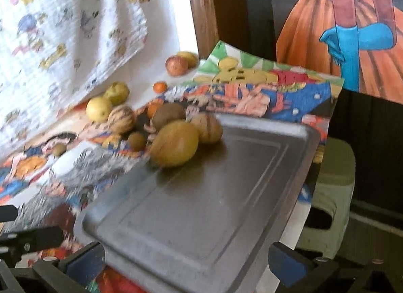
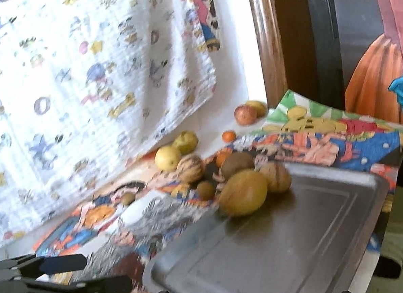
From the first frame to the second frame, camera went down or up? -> up
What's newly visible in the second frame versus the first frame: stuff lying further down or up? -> up
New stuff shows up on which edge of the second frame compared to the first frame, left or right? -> left
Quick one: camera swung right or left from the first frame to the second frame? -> left
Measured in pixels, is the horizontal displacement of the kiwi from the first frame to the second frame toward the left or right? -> right
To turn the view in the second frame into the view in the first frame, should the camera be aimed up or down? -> down
